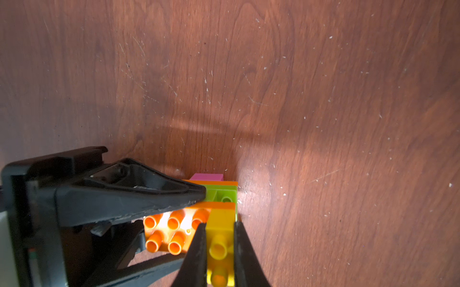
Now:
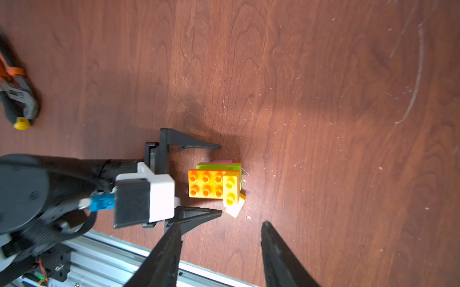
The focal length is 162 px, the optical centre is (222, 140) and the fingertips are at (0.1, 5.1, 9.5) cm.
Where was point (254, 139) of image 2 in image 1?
[254, 141]
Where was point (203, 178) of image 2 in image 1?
[169, 222]
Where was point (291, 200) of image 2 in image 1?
[308, 228]
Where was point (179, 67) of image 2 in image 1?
[129, 20]
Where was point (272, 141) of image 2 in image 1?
[284, 144]
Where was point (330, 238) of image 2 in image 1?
[360, 276]
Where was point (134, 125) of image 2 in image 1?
[70, 120]
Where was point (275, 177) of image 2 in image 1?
[285, 196]
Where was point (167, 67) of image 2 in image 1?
[108, 21]
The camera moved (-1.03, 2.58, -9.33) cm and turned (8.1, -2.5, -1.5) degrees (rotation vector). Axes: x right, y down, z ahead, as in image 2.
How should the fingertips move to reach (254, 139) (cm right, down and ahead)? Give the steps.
Same point in image 1: (254, 141)
Lens distortion: small
Corrected for the turn = (254, 141) rotated by (-8.1, 2.5, 1.5) degrees = (261, 165)
Disparity in y = 165 - 139 = 26 px
Pixels from centre = 165 - 140 = 25 px
Depth = (focal length * move down - pixels from centre * move ahead) / disparity = (162 * 2.58 - 25 * (-9.33)) / 26 = (417.96 - (-233.25)) / 26 = 651.21 / 26 = 25.0 cm
Right of the camera = (x - centre x) * depth / focal length = (254 - 222) * 25.0 / 162 = 4.9 cm
Down from the camera = (y - centre y) * depth / focal length = (139 - 140) * 25.0 / 162 = -0.2 cm
Offset = (right, down, depth) - fingertips = (4.9, -0.2, 25.0) - (0.1, 5.1, 9.5) = (4.8, -5.3, 15.5) cm
Between the fingers? no
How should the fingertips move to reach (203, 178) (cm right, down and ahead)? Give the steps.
Same point in image 1: (169, 222)
Lens distortion: small
Corrected for the turn = (169, 222) rotated by (-8.1, 2.5, 1.5) degrees = (170, 250)
Disparity in y = 250 - 178 = 72 px
Pixels from centre = 250 - 140 = 110 px
Depth = (focal length * move down - pixels from centre * move ahead) / disparity = (162 * 2.58 - 110 * (-9.33)) / 72 = (417.96 - (-1026.3)) / 72 = 1444.26 / 72 = 20.1 cm
Right of the camera ~ -2.4 cm
Down from the camera ~ 4.4 cm
Offset = (right, down, depth) - fingertips = (-2.4, 4.4, 20.1) - (0.1, 5.1, 9.5) = (-2.5, -0.7, 10.6) cm
Between the fingers? no
